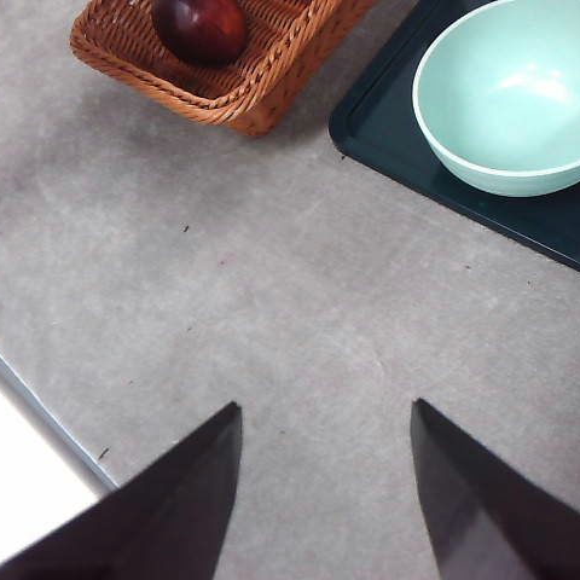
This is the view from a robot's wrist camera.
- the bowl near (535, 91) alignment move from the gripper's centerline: right by 13.2 centimeters, then up by 6.3 centimeters
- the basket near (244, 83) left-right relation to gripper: left
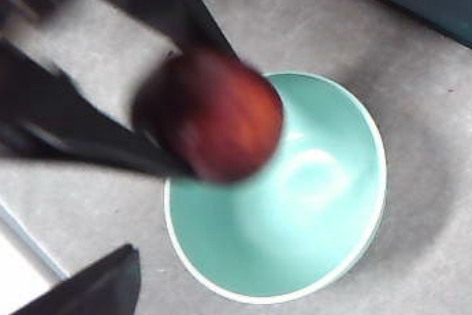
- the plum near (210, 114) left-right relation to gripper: left
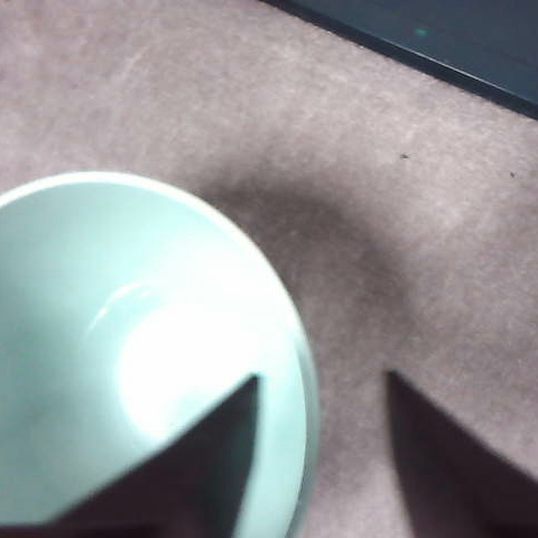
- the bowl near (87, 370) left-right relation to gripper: left
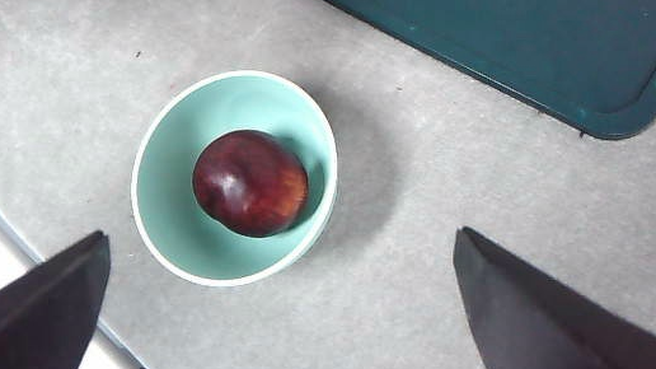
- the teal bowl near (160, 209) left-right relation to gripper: left
